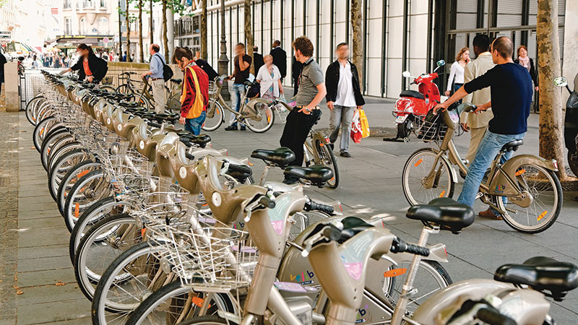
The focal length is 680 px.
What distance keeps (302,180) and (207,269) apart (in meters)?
1.61

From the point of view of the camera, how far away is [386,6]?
2289 cm

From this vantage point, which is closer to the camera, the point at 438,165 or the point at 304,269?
the point at 304,269

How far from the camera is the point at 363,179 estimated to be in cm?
924

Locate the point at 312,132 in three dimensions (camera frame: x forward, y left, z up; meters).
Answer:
(8.77, -0.30, 0.39)

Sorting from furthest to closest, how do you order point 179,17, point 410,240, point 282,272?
point 179,17 → point 410,240 → point 282,272

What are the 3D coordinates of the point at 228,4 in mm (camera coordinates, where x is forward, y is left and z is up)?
(38844, 3435, 8989)

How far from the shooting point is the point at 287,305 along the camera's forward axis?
304cm

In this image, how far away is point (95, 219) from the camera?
16.0 ft

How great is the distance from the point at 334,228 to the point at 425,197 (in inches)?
212

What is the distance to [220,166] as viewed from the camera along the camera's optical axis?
3500mm

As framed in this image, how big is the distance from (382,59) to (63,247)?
1819 cm

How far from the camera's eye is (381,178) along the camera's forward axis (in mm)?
9273

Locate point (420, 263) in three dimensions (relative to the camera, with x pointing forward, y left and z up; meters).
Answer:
(3.74, -0.72, -0.56)

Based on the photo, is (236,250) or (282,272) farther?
(282,272)

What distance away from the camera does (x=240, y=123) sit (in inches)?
603

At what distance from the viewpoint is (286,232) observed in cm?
285

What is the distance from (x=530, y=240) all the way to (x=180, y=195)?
12.3 ft

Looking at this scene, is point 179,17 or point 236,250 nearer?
point 236,250

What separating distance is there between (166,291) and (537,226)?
436 centimetres

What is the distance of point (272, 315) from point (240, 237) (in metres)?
0.36

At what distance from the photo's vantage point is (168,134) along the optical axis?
4266 millimetres

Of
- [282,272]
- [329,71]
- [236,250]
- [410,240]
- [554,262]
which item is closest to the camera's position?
[554,262]
